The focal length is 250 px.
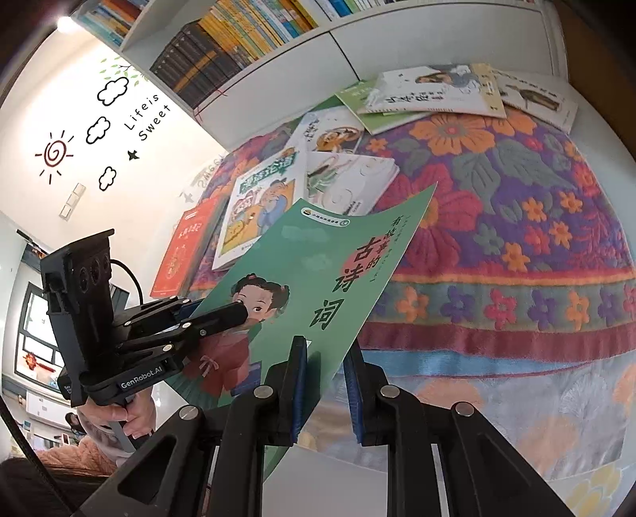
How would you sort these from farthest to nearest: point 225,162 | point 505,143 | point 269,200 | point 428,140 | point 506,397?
1. point 225,162
2. point 269,200
3. point 428,140
4. point 505,143
5. point 506,397

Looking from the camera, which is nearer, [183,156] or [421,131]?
[421,131]

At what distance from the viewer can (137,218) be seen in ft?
4.23

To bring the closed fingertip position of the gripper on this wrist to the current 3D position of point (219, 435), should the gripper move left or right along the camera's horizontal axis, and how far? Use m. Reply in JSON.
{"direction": "left", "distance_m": 0.034}

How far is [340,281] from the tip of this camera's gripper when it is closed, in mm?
44

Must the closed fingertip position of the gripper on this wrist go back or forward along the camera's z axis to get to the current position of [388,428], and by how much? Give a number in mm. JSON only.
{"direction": "back", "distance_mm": 64}

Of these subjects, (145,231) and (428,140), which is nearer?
(428,140)

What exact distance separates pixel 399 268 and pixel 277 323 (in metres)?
0.12

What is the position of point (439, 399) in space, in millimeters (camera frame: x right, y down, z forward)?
(87, 87, 150)

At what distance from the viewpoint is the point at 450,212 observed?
20.4 centimetres

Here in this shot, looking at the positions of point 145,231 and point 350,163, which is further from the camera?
point 145,231

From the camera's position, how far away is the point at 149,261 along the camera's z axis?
63.9 centimetres

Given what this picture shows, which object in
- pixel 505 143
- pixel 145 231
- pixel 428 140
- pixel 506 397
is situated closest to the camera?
pixel 506 397

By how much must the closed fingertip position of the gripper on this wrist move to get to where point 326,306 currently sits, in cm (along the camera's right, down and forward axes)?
(0.2, -2.2, 1.5)

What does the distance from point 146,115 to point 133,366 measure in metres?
2.10

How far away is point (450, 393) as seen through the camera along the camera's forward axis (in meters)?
0.15

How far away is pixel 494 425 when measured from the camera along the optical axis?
0.393 feet

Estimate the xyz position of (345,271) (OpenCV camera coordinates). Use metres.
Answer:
(0.015, -0.006, 0.155)

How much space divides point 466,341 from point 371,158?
0.790ft

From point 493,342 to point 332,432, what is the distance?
152mm

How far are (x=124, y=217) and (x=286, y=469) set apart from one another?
1.75 m

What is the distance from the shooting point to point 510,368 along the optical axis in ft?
0.42

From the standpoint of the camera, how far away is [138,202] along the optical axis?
4.191ft

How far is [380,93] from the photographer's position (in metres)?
0.32

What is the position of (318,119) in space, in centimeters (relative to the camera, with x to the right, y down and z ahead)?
(-0.5, -31.1, 39.9)

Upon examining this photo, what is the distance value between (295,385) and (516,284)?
0.18 metres

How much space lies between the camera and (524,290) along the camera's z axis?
5.62 inches
